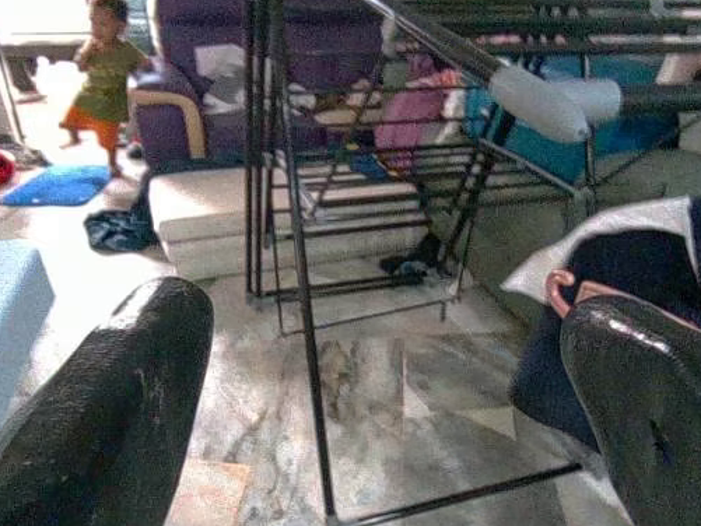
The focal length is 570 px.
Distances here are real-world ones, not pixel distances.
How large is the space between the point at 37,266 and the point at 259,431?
91.4cm

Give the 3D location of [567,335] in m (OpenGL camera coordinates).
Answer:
(0.038, -0.013, -0.099)

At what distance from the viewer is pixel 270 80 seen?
3.629 ft

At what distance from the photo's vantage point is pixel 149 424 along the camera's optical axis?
0.071 meters

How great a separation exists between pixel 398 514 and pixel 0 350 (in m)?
0.869

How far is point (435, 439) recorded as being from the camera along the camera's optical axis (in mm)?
1200

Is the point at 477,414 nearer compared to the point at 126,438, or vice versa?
the point at 126,438

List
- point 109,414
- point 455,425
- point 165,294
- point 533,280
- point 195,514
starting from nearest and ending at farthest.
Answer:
point 109,414 < point 165,294 < point 533,280 < point 195,514 < point 455,425

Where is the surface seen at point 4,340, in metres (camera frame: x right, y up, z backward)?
(-0.182, -0.041, -0.297)

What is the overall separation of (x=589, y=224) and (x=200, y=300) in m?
0.580

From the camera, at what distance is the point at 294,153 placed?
0.923m

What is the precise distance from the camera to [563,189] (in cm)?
111.8

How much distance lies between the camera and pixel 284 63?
95.0 cm

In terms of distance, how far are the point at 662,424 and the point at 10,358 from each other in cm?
31.2

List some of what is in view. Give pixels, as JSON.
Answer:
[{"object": "bare rail", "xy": [434, 32]}, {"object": "black metal drying rack", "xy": [309, 300]}]

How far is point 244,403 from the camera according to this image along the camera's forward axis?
1279 mm

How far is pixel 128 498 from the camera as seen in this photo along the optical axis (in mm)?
66

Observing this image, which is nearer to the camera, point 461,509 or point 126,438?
point 126,438
